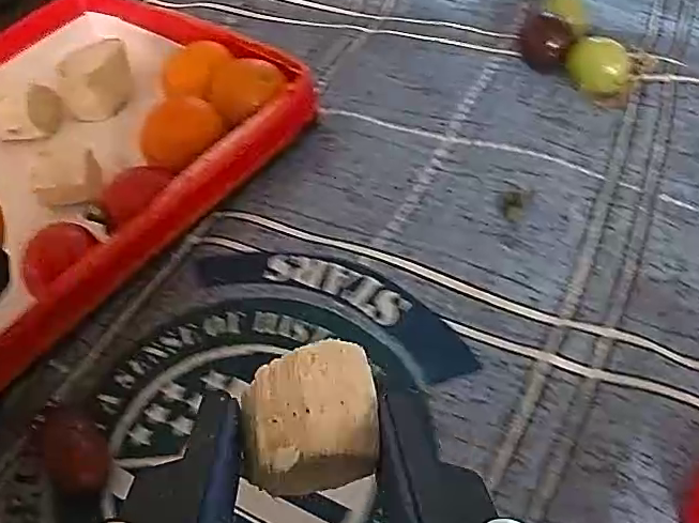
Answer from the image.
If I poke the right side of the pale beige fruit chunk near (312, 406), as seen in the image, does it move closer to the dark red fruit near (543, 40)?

No

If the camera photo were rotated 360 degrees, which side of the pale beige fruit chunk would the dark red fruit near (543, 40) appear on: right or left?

Right

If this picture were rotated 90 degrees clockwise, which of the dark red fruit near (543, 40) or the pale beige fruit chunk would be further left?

The pale beige fruit chunk

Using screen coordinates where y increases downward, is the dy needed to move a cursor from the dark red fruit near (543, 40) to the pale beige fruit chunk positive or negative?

Positive

